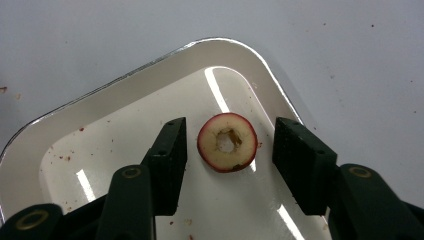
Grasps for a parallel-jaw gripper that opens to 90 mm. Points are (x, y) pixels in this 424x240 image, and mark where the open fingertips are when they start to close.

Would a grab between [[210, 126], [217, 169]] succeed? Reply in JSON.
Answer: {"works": false, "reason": "too_narrow"}

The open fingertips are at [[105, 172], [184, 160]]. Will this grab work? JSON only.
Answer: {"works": false, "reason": "misses"}

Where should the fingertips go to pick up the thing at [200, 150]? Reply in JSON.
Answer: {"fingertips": [[181, 137], [275, 153]]}

